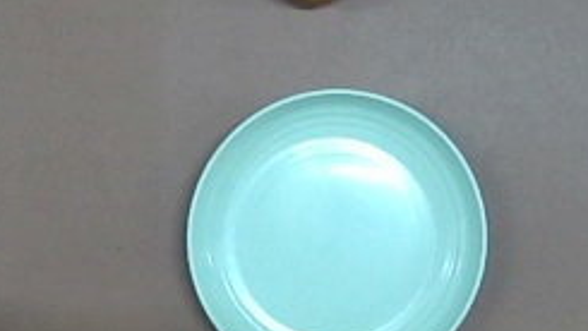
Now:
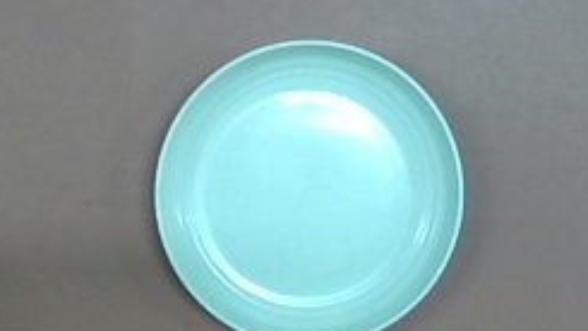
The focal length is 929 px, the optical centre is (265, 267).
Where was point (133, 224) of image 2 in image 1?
[165, 269]
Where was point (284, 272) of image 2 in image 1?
[312, 313]
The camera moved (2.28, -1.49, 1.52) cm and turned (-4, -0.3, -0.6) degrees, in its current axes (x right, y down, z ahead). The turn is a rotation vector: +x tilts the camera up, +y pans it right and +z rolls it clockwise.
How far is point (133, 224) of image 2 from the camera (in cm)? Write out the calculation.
Same point in image 1: (165, 269)
Lens distortion: small
Without the rotation = (165, 269) rotated by (4, 0.3, 0.6) degrees = (170, 203)
Parallax in x = 170 - 133 = 37 px
Pixels from centre = 170 - 265 = -95 px
Depth = (focal length * move right - pixels from centre * move ahead) / parallax = (929 * 2.28 - (-95) * 1.52) / 37 = (2118.12 - (-144.4)) / 37 = 2262.52 / 37 = 61.1 cm
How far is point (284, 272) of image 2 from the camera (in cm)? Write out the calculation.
Same point in image 1: (312, 313)
Lens distortion: small
Without the rotation = (312, 313) rotated by (4, 0.3, 0.6) degrees = (317, 249)
Parallax in x = 317 - 284 = 33 px
Pixels from centre = 317 - 265 = 52 px
Depth = (focal length * move right - pixels from centre * move ahead) / parallax = (929 * 2.28 - 52 * 1.52) / 33 = (2118.12 - 79.04) / 33 = 2039.08 / 33 = 61.8 cm
